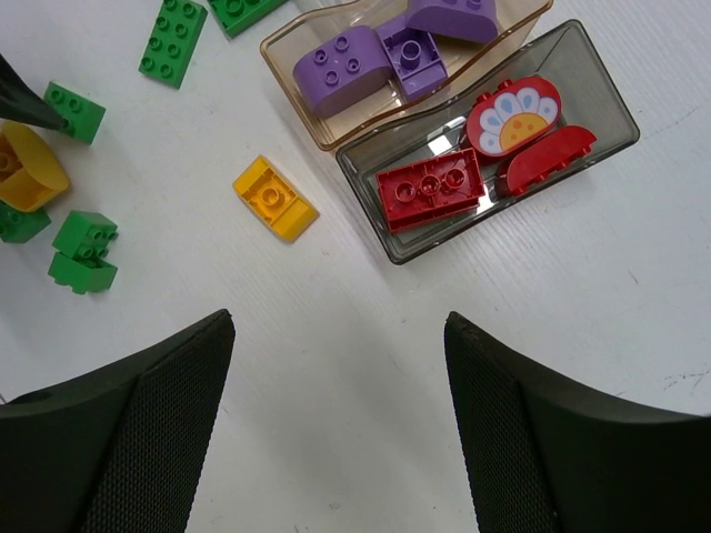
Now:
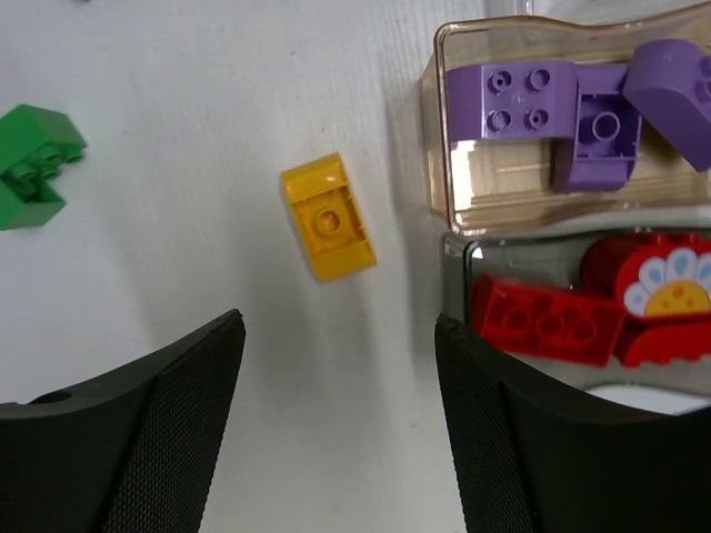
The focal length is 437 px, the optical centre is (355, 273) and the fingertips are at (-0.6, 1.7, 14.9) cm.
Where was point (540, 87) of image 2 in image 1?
[344, 47]
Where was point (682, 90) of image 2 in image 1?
[434, 4]
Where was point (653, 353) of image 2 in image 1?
[528, 175]
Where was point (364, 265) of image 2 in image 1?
[312, 218]
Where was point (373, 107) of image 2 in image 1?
[273, 118]
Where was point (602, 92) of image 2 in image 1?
[395, 32]
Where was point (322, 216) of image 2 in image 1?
[264, 195]
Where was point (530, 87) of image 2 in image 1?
[338, 50]
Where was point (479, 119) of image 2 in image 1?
[320, 84]
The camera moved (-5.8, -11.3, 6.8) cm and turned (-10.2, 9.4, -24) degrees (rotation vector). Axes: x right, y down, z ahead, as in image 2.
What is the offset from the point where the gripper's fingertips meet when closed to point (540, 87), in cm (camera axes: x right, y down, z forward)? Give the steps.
Same point in image 1: (344, 47)
Lens distortion: small
Without the rotation = (344, 47) rotated by (10.2, -9.4, 24) degrees = (390, -59)
Disparity in x = 390 - 540 = -150 px
Pixels from centre = 390 - 355 = 35 px
Depth = (focal length * move right - pixels from centre * move ahead) / disparity = (437 * (-5.8) - 35 * 6.8) / (-150) = (-2534.6 - 238) / (-150) = -2772.6 / (-150) = 18.5 cm
Right of the camera = (x - centre x) * depth / focal length = (540 - 355) * 18.5 / 437 = 7.8 cm
Down from the camera = (y - centre y) * depth / focal length = (87 - 273) * 18.5 / 437 = -7.9 cm
From the fingertips = (right, down, depth) - fingertips = (7.8, -7.9, 18.5) - (-0.6, 1.7, 14.9) = (8.4, -9.6, 3.6) cm
Is that point where the fingertips would close? no
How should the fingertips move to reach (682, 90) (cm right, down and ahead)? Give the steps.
Same point in image 1: (434, 4)
Lens distortion: small
Without the rotation = (434, 4) rotated by (10.2, -9.4, 24) degrees = (496, -53)
Disparity in x = 496 - 682 = -186 px
Pixels from centre = 496 - 355 = 141 px
Depth = (focal length * move right - pixels from centre * move ahead) / disparity = (437 * (-5.8) - 141 * 6.8) / (-186) = (-2534.6 - 958.8) / (-186) = -3493.4 / (-186) = 18.8 cm
Right of the camera ~ 14.3 cm
Down from the camera ~ -8.0 cm
From the fingertips = (right, down, depth) - fingertips = (14.3, -8.0, 18.8) - (-0.6, 1.7, 14.9) = (14.9, -9.7, 3.9) cm
Is that point where the fingertips would close? no
